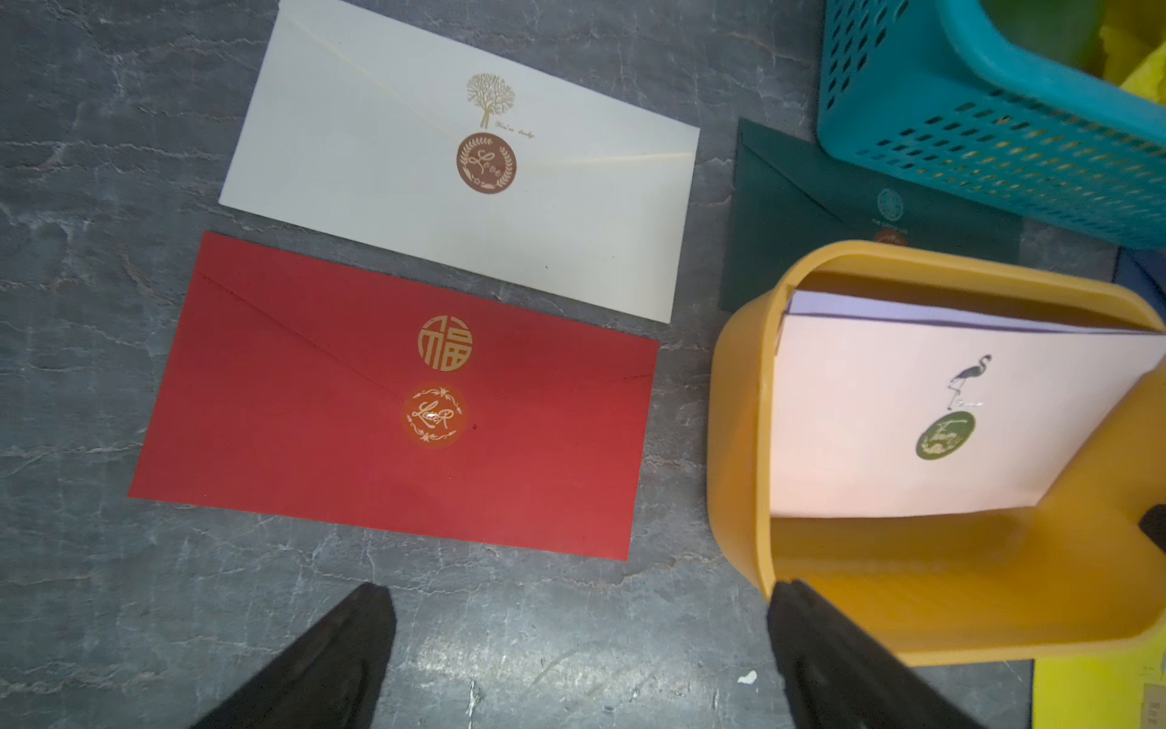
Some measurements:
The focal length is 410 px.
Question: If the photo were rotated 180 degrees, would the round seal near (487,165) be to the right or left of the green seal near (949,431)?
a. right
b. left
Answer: a

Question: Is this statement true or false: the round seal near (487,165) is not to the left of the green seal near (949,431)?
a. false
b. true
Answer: a

